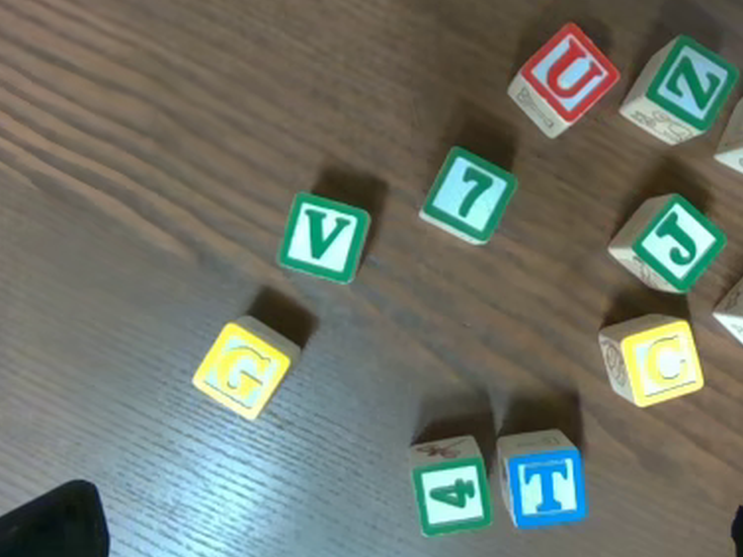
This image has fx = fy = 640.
(1) On which side should I place a label so it stays clear of the yellow cube seen at (249, 358), right or left?
Options: right | left
Solution: right
(2) Which half of a non-mirrored copy of this photo contains the yellow cube seen at (249, 358), left or right?
Options: left | right
Solution: left
(3) If the photo were a map with north at the top, would the yellow cube seen at (249, 358) be south of the B-sided cube seen at (566, 76)?
Options: yes | no
Solution: yes
